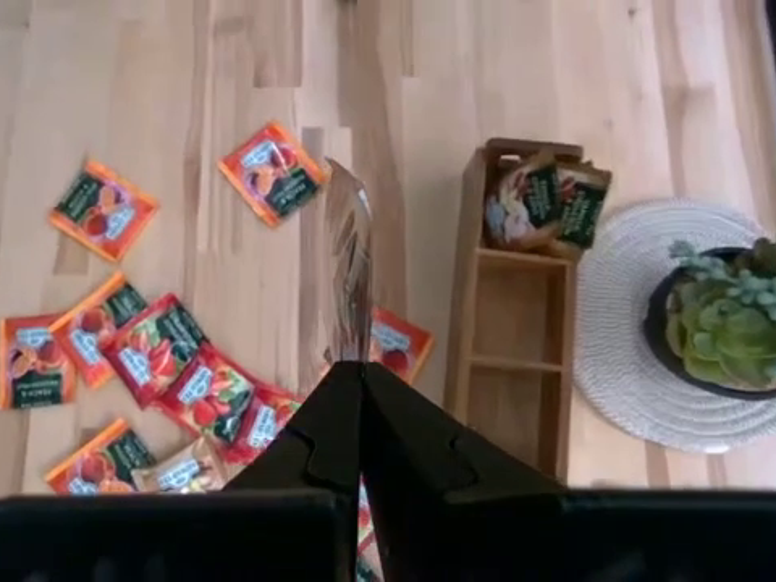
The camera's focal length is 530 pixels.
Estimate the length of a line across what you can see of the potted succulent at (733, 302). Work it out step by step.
True size ≈ 10.0 cm
Opposite edges: (733, 248), (733, 396)
Apparent size = 396 - 248 = 148 px
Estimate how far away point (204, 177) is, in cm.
45.5
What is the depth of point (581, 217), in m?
0.36
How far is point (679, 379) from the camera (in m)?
0.39
